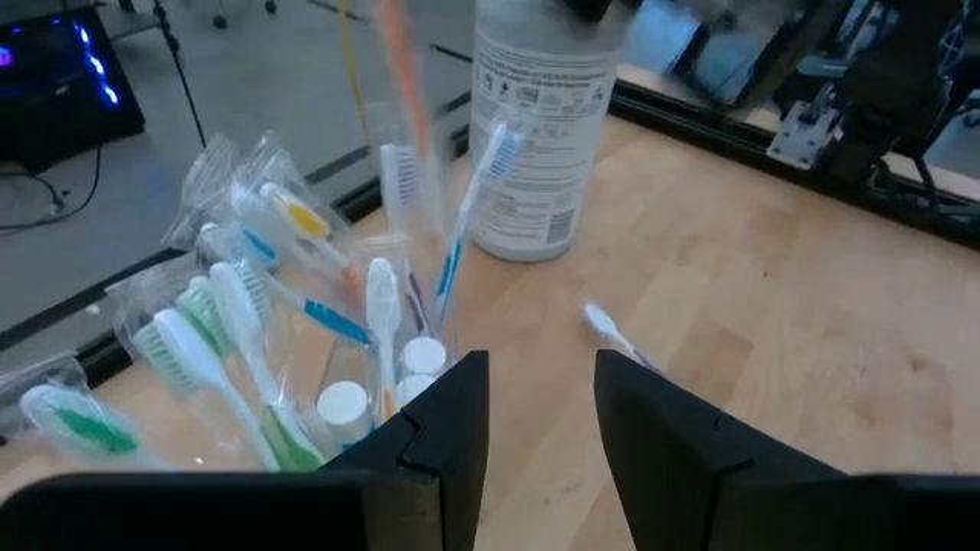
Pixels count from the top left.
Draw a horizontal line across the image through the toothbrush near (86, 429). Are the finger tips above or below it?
The finger tips appear above the toothbrush near (86, 429) in the image.
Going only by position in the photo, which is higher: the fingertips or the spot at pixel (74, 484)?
In the photo, the fingertips appear higher than the spot at pixel (74, 484).
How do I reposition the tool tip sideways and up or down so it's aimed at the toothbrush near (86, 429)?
11.3 centimeters left and 2.3 centimeters down to line up with the toothbrush near (86, 429).
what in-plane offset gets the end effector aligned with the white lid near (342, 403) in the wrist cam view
Go 7.9 centimeters left and 7.3 centimeters down.
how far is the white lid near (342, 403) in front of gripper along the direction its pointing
Around 9.4 centimeters to go.
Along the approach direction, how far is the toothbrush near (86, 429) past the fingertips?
0.7 centimeters more.
